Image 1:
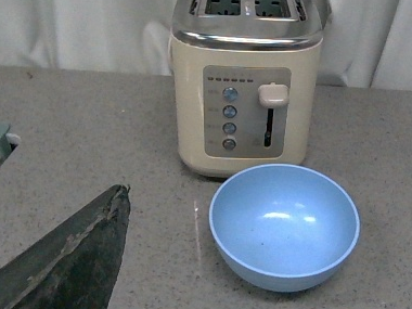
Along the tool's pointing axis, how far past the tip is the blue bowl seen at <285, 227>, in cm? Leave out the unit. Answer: 25.3
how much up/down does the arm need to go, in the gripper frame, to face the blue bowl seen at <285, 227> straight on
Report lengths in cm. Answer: 25.1 down
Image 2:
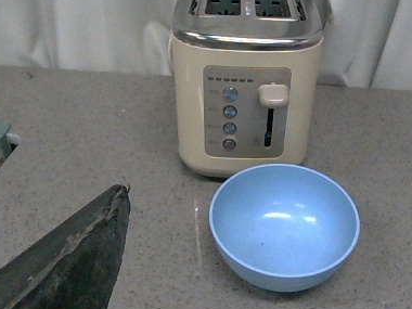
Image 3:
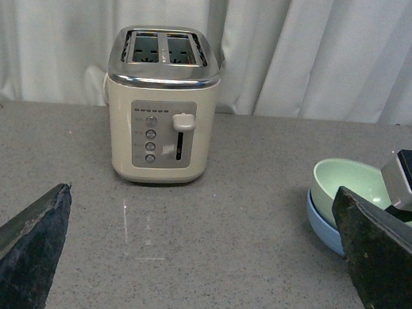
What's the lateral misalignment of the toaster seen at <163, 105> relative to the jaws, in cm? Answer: 1.7 to the left
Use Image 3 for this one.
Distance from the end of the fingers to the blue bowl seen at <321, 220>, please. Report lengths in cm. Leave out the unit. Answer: 34.3
